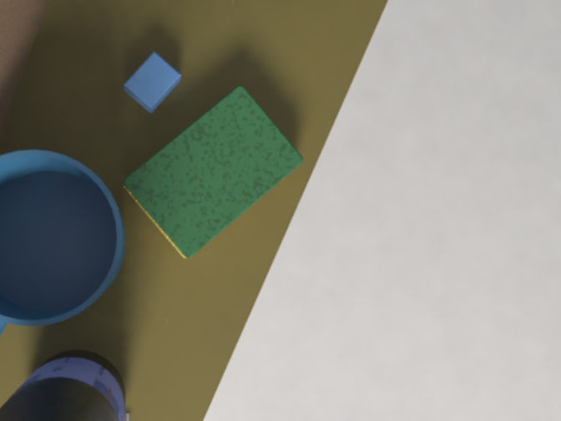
how far away is the mug at x=29, y=244 from the camera in this shot Answer: 481 millimetres
Please report the distance between the lens and the block at x=152, y=82. Answer: 485 millimetres
What's the camera's distance to the sponge at x=212, y=171? Answer: 481 millimetres
Answer this for the image: the point at x=55, y=355 closer to the camera than the point at x=452, y=312? Answer: yes
Judge whether the point at x=138, y=107 lies more than 300 millimetres away from the camera. Answer: yes
The point at x=411, y=205: more than 3000 millimetres from the lens or not? Answer: no
